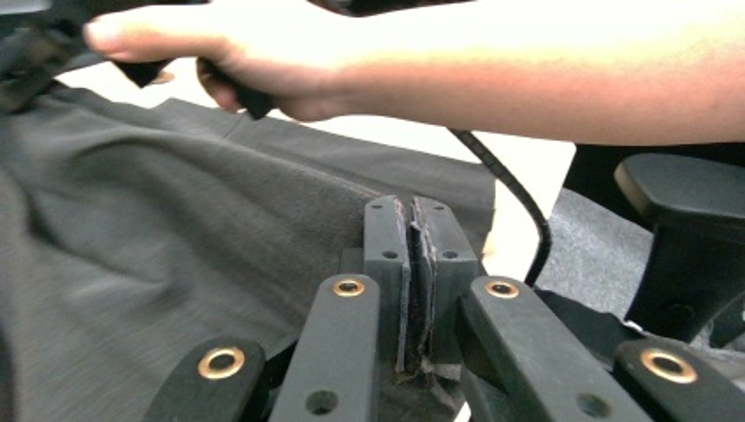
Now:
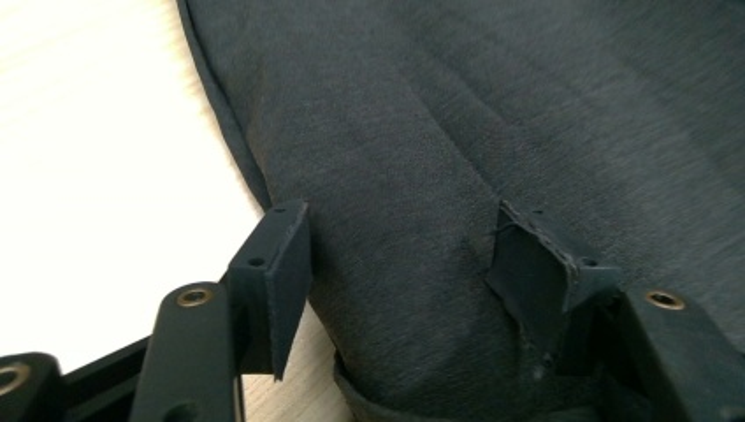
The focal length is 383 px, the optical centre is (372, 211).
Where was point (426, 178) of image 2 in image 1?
[275, 251]
